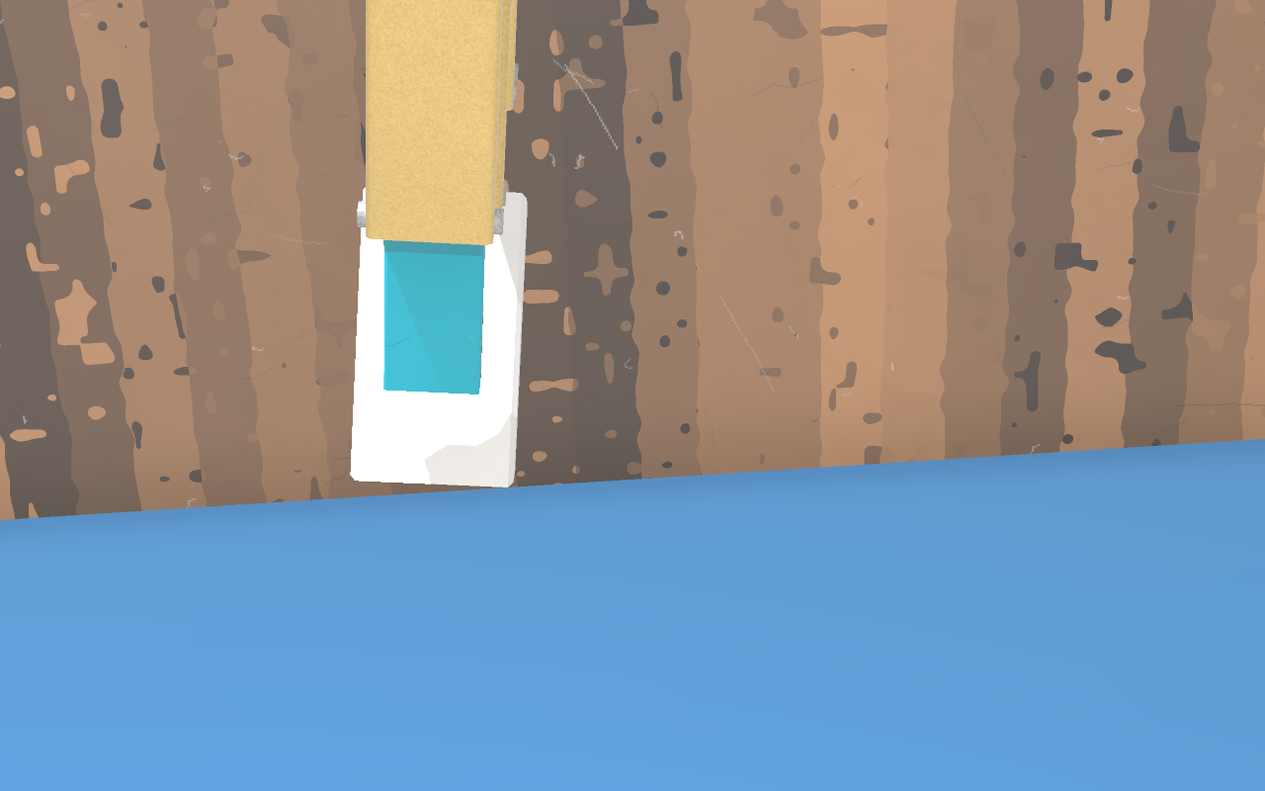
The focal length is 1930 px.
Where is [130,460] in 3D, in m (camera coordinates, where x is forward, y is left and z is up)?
(0.866, 0.225, -0.029)

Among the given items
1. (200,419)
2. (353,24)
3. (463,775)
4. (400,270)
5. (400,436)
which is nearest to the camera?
(400,270)

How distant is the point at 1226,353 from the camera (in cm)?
89.0

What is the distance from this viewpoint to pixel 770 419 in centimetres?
88.3

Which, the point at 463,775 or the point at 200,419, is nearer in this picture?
the point at 463,775

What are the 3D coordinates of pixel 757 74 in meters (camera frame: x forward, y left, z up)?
(0.827, -0.054, 0.137)

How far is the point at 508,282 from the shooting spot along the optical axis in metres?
0.380

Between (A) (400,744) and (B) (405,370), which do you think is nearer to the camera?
(B) (405,370)

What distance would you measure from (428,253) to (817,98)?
507mm

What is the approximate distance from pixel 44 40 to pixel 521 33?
0.197 metres

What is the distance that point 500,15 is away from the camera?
314 mm

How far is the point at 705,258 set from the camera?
33.61 inches

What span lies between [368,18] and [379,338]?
0.083 metres

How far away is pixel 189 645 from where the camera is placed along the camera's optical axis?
0.752 m

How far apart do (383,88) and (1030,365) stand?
60.9 centimetres

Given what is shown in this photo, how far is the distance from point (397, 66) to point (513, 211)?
0.219 feet

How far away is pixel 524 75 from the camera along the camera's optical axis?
0.819m

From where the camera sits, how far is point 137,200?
2.705 ft

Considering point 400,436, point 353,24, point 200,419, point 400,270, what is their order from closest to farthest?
1. point 400,270
2. point 400,436
3. point 353,24
4. point 200,419

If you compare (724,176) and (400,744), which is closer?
(400,744)

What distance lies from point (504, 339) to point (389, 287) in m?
0.035

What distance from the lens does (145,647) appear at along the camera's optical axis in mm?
752

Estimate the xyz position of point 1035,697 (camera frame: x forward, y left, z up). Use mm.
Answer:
(692, -144, -108)
